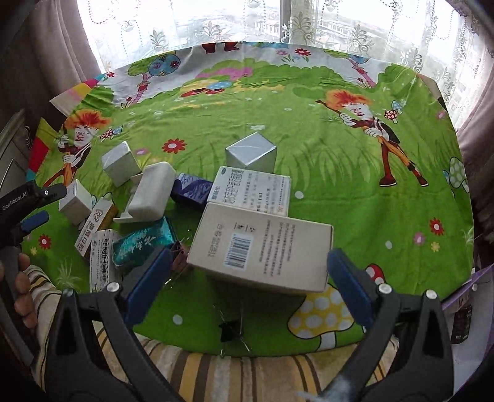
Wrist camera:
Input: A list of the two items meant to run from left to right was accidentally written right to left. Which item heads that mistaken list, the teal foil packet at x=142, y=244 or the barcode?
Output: the barcode
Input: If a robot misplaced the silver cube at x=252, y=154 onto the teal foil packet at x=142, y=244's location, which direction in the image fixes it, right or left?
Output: right
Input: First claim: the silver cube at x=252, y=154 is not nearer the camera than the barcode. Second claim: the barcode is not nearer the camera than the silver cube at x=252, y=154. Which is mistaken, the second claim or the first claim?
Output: the second claim
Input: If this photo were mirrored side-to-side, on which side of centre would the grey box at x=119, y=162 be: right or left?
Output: right
